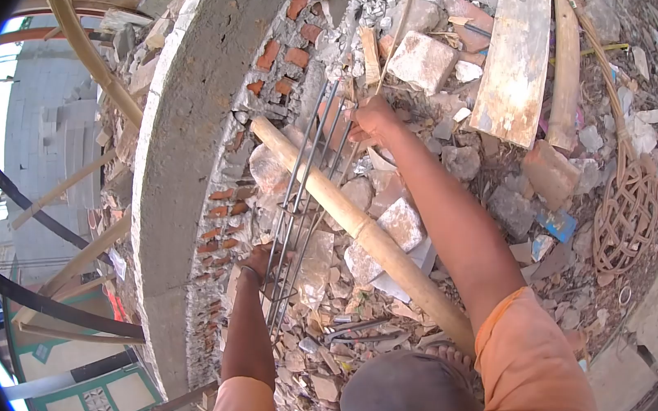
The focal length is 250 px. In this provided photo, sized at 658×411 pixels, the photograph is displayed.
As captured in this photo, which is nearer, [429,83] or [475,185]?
[429,83]

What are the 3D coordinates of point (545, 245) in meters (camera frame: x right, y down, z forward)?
(0.425, 0.078, 0.354)

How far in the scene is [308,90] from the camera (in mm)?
559

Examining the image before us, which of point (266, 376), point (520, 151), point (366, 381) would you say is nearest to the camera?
point (366, 381)

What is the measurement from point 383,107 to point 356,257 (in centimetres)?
25.9

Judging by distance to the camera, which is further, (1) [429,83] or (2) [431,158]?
(1) [429,83]

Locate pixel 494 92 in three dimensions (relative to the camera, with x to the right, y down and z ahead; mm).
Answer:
(279, -195, 329)

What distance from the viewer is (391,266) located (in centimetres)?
37.0

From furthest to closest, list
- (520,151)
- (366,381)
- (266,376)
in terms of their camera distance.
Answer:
(520,151), (266,376), (366,381)

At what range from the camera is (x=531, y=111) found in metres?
0.283

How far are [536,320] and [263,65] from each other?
2.005ft

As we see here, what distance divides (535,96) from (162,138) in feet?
2.159

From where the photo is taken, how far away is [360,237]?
0.395m

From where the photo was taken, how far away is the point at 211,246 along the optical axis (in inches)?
26.58

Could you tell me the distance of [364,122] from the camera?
0.402 meters

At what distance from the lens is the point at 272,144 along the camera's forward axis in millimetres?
498

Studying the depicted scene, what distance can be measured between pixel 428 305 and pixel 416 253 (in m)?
0.098

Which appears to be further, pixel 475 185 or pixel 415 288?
pixel 475 185

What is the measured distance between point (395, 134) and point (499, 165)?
22.0cm

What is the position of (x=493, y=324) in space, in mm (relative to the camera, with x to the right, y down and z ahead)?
(154, 113, 180)

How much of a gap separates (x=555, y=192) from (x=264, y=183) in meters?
0.555

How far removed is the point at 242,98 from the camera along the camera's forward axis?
0.478 metres

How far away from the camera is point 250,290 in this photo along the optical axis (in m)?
0.477
